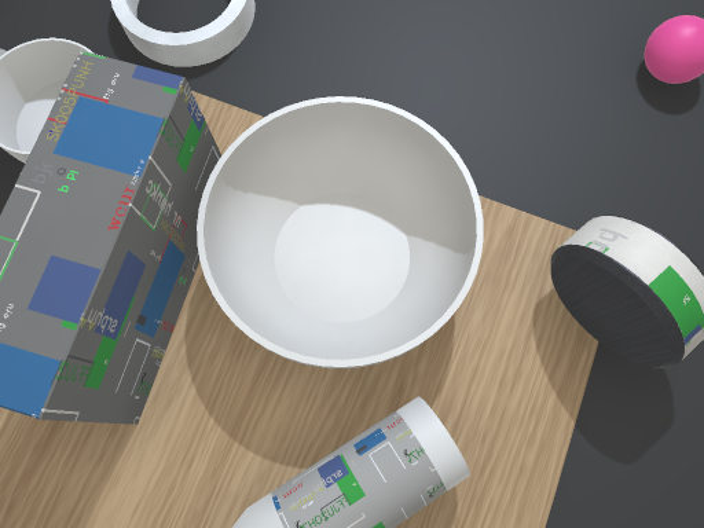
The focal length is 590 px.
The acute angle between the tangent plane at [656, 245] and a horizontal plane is 16 deg.
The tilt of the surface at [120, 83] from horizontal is 0 deg.
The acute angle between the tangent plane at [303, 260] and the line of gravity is 90 deg.
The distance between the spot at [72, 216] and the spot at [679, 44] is 0.37 m.
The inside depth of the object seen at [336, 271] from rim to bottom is 0.06 m.
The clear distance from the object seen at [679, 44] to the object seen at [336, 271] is 0.17 m.
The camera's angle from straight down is 16 deg.
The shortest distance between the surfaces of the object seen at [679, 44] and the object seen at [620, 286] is 0.13 m.
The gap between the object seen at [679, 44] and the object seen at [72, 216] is 0.29 m.
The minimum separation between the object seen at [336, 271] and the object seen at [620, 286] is 0.05 m.
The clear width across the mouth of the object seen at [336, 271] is 0.14 m.
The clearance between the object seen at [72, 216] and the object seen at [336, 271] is 0.01 m.
